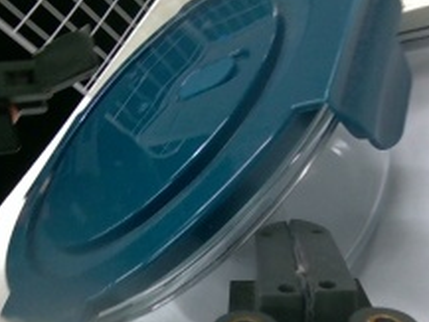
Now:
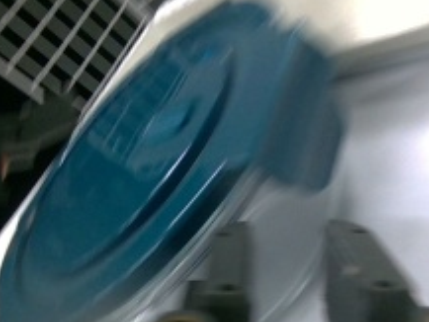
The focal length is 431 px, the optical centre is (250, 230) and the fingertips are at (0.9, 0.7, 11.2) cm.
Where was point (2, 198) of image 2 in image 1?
[13, 142]
